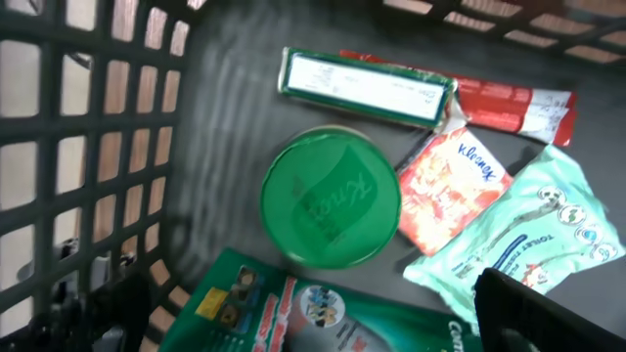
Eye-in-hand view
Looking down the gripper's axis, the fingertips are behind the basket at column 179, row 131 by 14 centimetres.
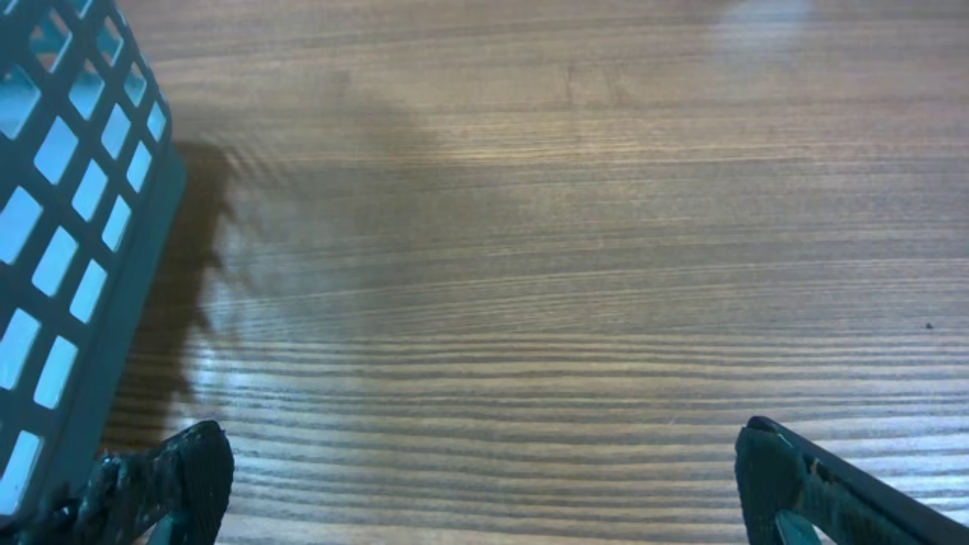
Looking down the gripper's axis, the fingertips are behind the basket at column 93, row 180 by 13 centimetres.
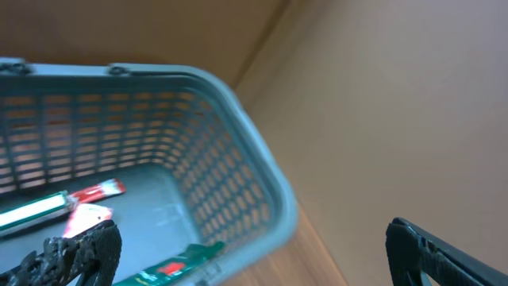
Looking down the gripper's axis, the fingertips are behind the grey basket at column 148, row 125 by 35 centimetres.
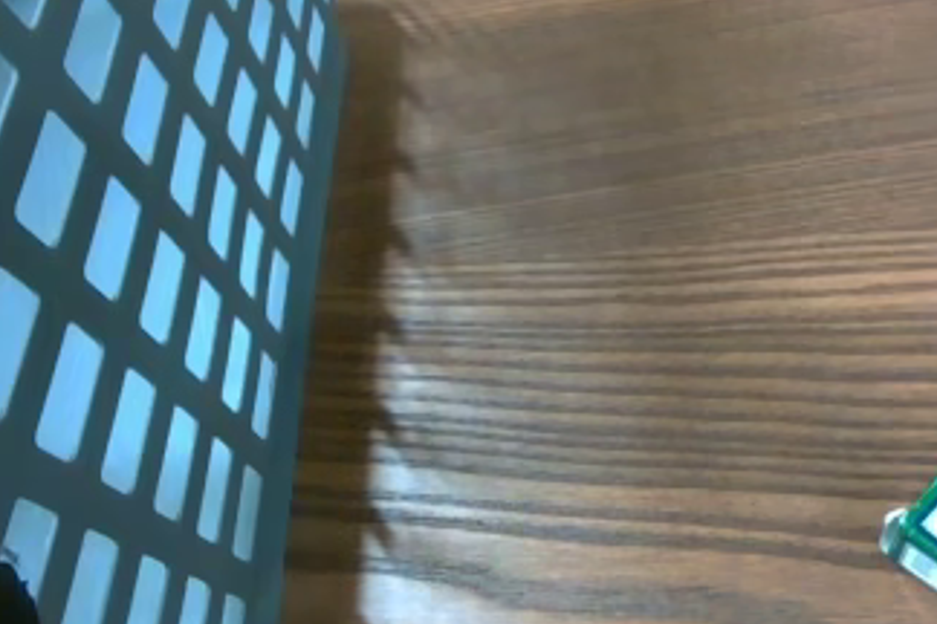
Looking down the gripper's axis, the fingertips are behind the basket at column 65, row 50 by 12 centimetres.
